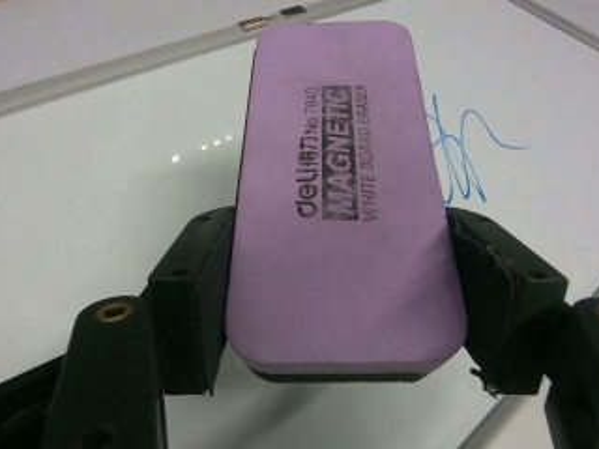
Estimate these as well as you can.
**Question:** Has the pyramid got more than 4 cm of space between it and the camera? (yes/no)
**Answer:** I'd need a view that shows the pyramid, and this one doesn't.

**Question:** Tell me the distance from the camera to the dark felt underside.
**Answer:** 8.1 cm.

